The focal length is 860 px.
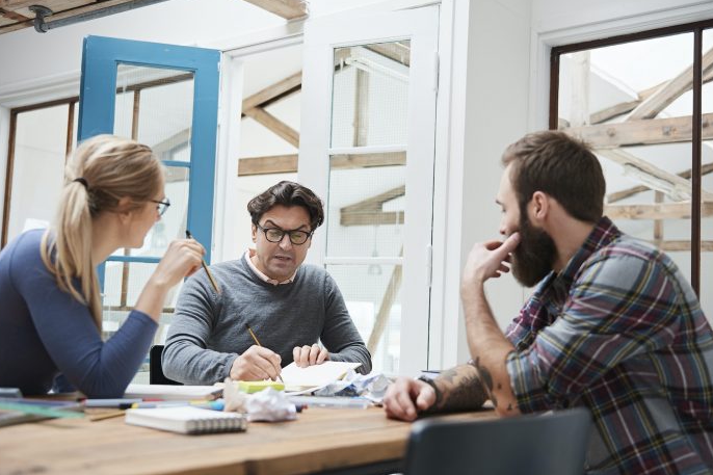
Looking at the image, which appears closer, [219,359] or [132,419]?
[132,419]

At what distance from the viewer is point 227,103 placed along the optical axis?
4.96 meters

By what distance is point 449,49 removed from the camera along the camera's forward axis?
3.93m

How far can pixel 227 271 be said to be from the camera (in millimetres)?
2774

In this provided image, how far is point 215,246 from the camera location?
16.0 feet

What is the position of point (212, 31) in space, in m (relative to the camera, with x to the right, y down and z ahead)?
(-0.83, -1.19, 4.95)

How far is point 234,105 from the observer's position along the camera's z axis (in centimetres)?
498

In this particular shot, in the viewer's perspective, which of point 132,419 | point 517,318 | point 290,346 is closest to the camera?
point 132,419

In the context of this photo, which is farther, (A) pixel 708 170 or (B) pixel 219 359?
(A) pixel 708 170

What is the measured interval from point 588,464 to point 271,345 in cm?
128

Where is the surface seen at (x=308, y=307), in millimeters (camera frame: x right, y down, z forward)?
(-157, 226, 2777)

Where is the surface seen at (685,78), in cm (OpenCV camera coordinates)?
(209, -101, 546)

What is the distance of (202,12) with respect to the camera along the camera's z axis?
501 cm

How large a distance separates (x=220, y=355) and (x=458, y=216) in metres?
1.80

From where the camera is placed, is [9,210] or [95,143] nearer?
[95,143]

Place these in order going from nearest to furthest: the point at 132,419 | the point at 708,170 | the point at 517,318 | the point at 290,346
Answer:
the point at 132,419
the point at 517,318
the point at 290,346
the point at 708,170

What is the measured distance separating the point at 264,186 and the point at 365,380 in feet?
24.4

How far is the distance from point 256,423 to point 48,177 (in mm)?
5693

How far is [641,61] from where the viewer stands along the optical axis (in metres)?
5.50

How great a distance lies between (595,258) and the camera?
64.4 inches

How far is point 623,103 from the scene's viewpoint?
646 centimetres

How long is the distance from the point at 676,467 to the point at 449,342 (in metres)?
2.33

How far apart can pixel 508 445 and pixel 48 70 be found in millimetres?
5441
